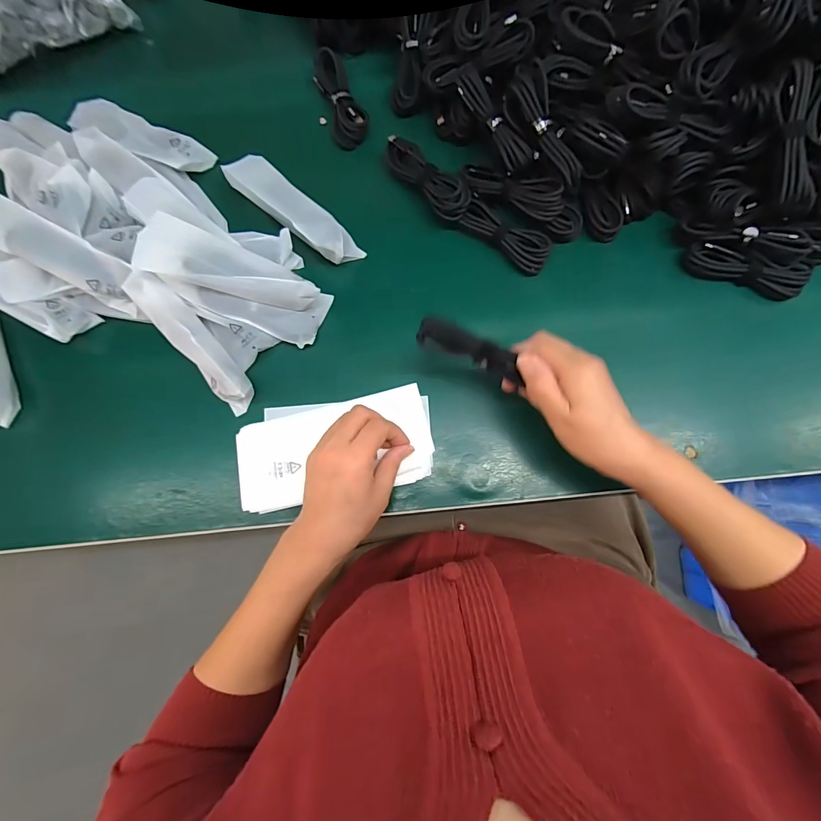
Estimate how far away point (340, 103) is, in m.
0.421
